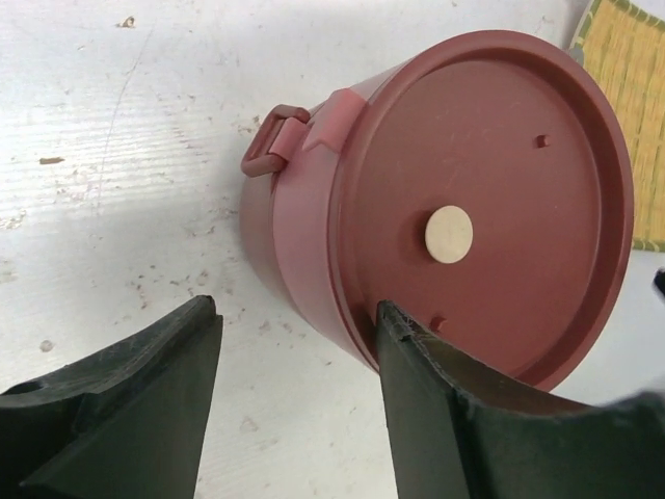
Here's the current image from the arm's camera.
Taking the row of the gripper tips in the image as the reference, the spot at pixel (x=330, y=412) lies below it.
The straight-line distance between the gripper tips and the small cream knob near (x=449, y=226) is 6.3 centimeters.
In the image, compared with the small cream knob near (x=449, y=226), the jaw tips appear lower.
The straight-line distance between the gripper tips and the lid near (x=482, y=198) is 8.4 centimeters.
